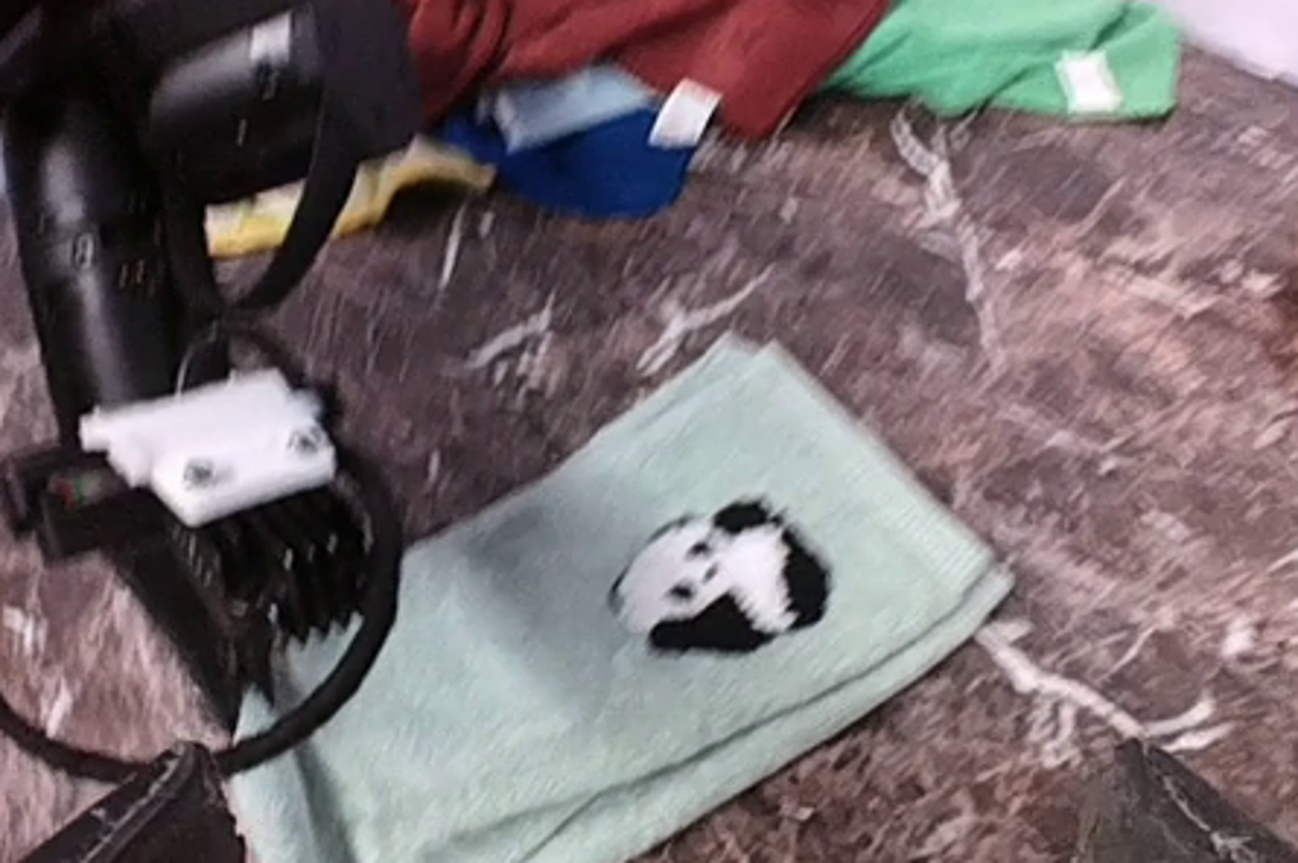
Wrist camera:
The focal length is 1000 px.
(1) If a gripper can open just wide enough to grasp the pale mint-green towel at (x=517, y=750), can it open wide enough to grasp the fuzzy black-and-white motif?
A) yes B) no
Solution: A
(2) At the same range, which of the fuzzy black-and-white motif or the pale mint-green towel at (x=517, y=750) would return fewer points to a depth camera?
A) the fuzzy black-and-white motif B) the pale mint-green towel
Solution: A
